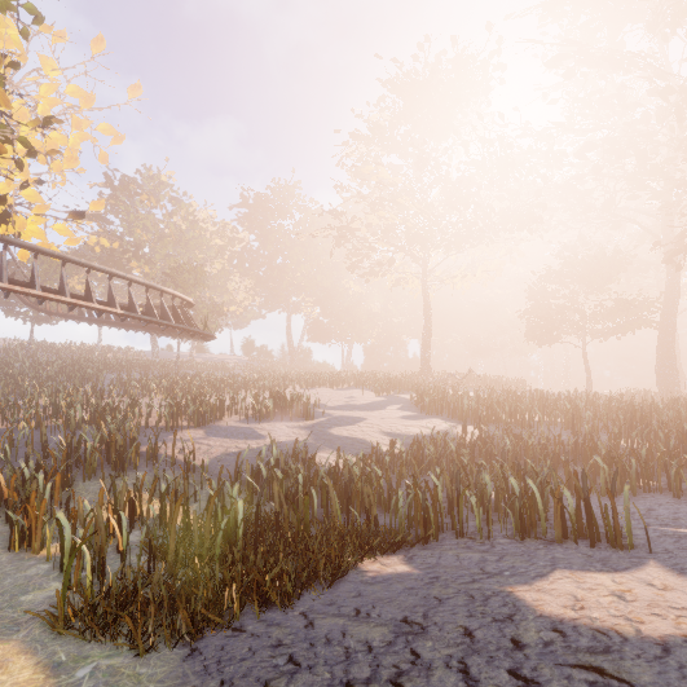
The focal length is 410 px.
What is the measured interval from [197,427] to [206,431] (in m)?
0.98

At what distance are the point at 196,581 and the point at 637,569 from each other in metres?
5.76

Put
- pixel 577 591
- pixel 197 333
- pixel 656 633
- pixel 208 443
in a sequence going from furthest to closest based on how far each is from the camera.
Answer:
1. pixel 197 333
2. pixel 208 443
3. pixel 577 591
4. pixel 656 633

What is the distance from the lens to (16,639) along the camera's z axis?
4.09 meters

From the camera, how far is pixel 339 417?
1950 cm

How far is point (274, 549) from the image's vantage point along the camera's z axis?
5.98m

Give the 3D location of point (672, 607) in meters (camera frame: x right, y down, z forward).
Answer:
(3.56, 2.87, 4.50)

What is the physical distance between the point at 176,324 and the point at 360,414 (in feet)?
31.2

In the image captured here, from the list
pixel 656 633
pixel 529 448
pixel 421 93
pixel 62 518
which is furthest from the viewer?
pixel 421 93

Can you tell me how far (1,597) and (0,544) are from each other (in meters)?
2.82

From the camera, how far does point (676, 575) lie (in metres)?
5.40

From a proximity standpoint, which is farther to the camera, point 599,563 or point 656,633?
point 599,563

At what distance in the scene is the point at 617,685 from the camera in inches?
126

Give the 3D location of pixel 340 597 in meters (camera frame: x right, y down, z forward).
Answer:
(-0.04, 3.08, 4.95)

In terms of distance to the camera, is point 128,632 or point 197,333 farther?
point 197,333

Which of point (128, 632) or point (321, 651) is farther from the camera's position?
point (128, 632)

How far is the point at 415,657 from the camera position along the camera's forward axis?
11.9 ft

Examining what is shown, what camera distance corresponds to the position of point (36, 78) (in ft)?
37.8

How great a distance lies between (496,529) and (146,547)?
243 inches

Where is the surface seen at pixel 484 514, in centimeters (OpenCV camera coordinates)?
(306, 373, 900)

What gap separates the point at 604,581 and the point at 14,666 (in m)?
6.49

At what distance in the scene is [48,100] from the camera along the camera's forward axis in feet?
42.9

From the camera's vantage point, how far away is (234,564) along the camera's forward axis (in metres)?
5.53
